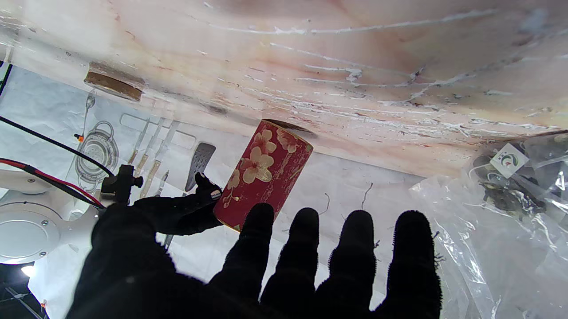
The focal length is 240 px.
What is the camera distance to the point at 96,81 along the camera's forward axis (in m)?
0.401

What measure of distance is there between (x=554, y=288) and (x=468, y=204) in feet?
0.241

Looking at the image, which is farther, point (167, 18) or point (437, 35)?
point (167, 18)

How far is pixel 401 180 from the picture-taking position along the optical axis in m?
0.545

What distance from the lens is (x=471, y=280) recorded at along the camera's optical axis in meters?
0.190

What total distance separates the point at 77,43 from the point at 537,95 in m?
0.401

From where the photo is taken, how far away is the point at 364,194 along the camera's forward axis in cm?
56.7

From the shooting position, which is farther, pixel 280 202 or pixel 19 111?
pixel 19 111

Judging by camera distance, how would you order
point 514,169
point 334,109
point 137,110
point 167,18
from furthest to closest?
1. point 137,110
2. point 334,109
3. point 514,169
4. point 167,18

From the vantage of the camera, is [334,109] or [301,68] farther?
[334,109]

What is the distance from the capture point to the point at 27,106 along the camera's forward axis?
7.705 ft

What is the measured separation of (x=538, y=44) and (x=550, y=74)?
0.080ft

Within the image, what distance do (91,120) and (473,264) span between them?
53.81 inches

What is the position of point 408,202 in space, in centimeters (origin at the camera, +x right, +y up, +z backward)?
(27.0, -7.9, -52.3)

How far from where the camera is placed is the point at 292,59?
0.158m

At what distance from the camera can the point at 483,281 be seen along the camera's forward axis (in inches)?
7.25

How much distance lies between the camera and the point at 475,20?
0.086m

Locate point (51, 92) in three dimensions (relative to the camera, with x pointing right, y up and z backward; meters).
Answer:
(-2.382, 0.754, -2.447)

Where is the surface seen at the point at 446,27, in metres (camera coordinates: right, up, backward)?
(0.064, 0.054, -0.094)

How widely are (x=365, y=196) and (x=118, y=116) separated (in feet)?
3.489

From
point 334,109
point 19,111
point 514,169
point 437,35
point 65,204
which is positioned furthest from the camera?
point 19,111

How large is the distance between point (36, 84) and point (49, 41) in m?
3.056

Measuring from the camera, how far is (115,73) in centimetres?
38.0
